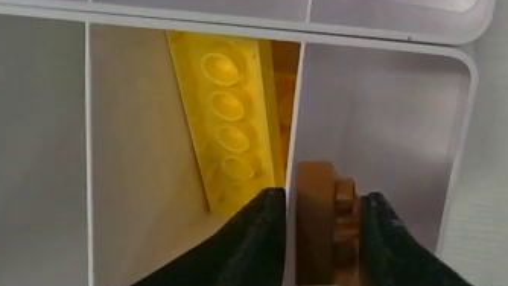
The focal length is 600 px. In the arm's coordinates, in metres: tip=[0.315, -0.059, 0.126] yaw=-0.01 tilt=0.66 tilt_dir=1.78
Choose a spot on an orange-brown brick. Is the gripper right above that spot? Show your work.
Orange-brown brick: at (323, 222)
Where the gripper would land: (318, 203)
Offset right in the image: about 0.003 m
Offset up in the image: about -0.001 m
Image right, in the arm's axes = (cos(yaw), sin(yaw)) = (cos(-0.01), sin(-0.01)) = (1.000, -0.010)
Image up, in the arm's axes = (-sin(yaw), cos(yaw)) = (0.010, 1.000)
Move = offset right * image right + offset up * image up = 0.003 * (1.000, -0.010) + (-0.001) * (0.010, 1.000) = (0.003, -0.001) m
Target = tip + move = (0.315, -0.059) + (0.003, -0.001) = (0.318, -0.060) m
Length of the move = sqrt(0.003^2 + (-0.001)^2) = 0.003 m
Lined up (within 0.02 m)? 0.003 < 0.02, so yes
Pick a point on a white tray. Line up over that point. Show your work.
White tray: at (484, 5)
Where the gripper would land: (318, 203)
Offset right in the image: about 0.041 m
Offset up in the image: about 0.047 m
Image right, in the arm's axes = (cos(yaw), sin(yaw)) = (cos(-0.01), sin(-0.01)) = (1.000, -0.010)
Image up, in the arm's axes = (-sin(yaw), cos(yaw)) = (0.010, 1.000)
Move = offset right * image right + offset up * image up = 0.041 * (1.000, -0.010) + 0.047 * (0.010, 1.000) = (0.041, 0.047) m
Target = tip + move = (0.315, -0.059) + (0.041, 0.047) = (0.356, -0.012) m
Length of the move = sqrt(0.041^2 + 0.047^2) = 0.062 m
Lined up before moving (within 0.02 m)? 0.062 >= 0.02, so no
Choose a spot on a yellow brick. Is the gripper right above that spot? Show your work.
Yellow brick: at (225, 120)
Where the gripper would land: (318, 203)
Offset right in the image: about -0.046 m
Offset up in the image: about 0.008 m
Image right, in the arm's axes = (cos(yaw), sin(yaw)) = (cos(-0.01), sin(-0.01)) = (1.000, -0.010)
Image up, in the arm's axes = (-sin(yaw), cos(yaw)) = (0.010, 1.000)
Move = offset right * image right + offset up * image up = -0.046 * (1.000, -0.010) + 0.008 * (0.010, 1.000) = (-0.046, 0.008) m
Target = tip + move = (0.315, -0.059) + (-0.046, 0.008) = (0.269, -0.051) m
Length of the move = sqrt((-0.046)^2 + 0.008^2) = 0.047 m
Lined up (within 0.02 m)? 0.047 >= 0.02, so no
